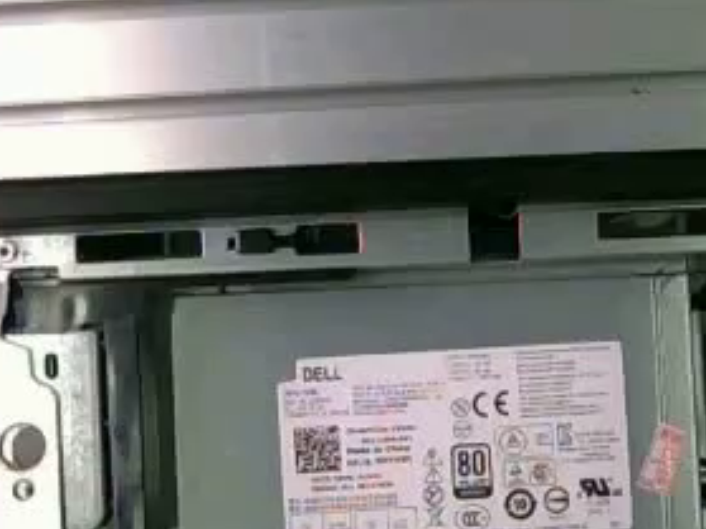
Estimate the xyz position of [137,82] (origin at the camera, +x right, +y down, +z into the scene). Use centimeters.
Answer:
(-8.1, -6.9, 39.8)

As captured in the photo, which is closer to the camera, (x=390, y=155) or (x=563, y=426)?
(x=563, y=426)

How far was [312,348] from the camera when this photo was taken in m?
0.223

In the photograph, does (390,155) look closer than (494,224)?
No

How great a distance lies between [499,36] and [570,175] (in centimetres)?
19.2

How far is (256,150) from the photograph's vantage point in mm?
392

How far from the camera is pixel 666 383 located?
21.6cm

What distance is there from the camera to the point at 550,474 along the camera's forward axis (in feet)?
0.708

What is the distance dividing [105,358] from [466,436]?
7.9 cm

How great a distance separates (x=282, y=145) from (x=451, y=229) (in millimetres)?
187

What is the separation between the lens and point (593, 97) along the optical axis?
1.263 ft

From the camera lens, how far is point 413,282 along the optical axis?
0.221m

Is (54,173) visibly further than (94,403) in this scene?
Yes

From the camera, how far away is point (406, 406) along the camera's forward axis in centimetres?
22.0

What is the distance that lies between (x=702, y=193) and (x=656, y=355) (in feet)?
0.121

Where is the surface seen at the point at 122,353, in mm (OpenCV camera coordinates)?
(-48, 19, 217)

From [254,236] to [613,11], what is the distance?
23.0 centimetres

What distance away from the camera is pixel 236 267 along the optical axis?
217 mm

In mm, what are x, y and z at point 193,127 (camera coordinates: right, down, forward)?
(-60, -51, 394)

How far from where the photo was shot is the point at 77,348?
0.703 ft

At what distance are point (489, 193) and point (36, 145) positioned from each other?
0.240m
